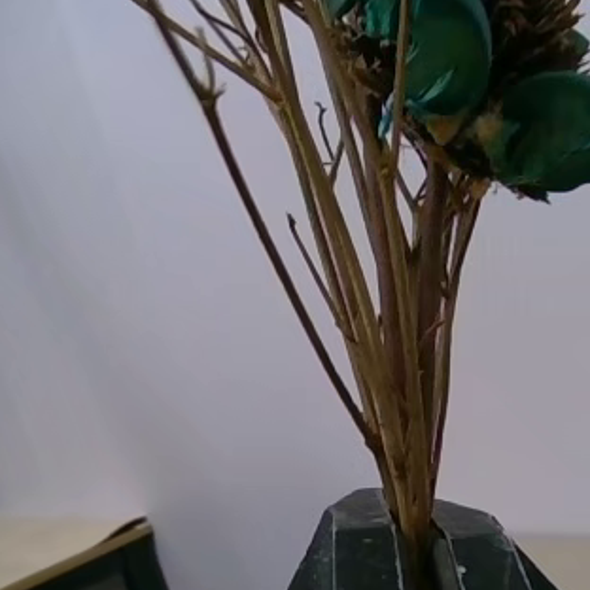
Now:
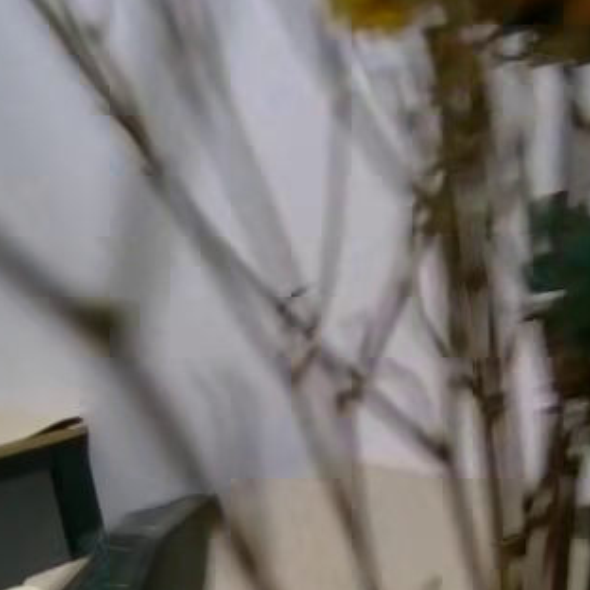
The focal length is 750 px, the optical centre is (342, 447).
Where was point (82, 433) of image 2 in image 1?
[147, 533]
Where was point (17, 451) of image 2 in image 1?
[90, 559]
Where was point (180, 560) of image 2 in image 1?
on the gripper
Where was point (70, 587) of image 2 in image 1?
on the gripper
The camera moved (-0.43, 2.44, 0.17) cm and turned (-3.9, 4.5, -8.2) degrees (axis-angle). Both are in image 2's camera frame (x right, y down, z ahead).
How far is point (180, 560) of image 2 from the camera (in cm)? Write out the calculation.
In image 1: it moves with the camera, so can't triangulate
Estimated depth ≈ 8.9 cm
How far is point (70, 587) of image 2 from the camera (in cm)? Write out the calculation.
In image 1: it moves with the camera, so can't triangulate
Estimated depth ≈ 7.6 cm
